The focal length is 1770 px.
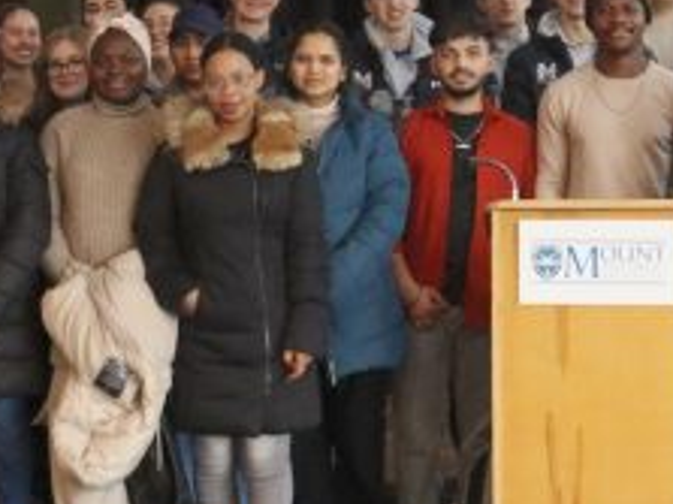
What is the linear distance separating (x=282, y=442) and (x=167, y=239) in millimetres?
533

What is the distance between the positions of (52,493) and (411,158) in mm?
1213

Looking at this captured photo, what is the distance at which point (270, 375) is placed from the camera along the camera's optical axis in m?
3.96

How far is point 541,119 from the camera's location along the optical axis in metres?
4.22

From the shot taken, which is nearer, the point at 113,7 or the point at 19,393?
the point at 19,393

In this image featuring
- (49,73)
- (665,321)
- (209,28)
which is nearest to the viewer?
(665,321)

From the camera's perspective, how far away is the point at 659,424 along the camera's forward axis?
3675mm

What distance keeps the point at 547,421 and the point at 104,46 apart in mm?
1382

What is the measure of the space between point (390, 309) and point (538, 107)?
64 cm

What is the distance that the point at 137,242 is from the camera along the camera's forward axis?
4.10 metres

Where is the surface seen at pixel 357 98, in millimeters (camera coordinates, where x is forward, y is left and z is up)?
(4288, -51, 371)

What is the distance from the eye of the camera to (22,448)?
424 cm

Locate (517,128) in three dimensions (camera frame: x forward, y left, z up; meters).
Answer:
(4.28, -0.44, 0.30)

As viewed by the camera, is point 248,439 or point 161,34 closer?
point 248,439

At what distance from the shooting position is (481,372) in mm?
4263

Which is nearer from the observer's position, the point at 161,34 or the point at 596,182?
the point at 596,182

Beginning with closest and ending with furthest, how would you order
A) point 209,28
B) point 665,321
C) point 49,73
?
point 665,321 < point 49,73 < point 209,28

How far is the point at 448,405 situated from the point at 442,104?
738 millimetres

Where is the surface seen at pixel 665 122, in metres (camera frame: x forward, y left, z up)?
(4.17, -0.77, 0.30)

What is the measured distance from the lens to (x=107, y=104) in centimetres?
422

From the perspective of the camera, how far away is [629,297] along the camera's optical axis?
12.0ft

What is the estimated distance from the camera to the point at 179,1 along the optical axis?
20.1ft

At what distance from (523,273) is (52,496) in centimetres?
147
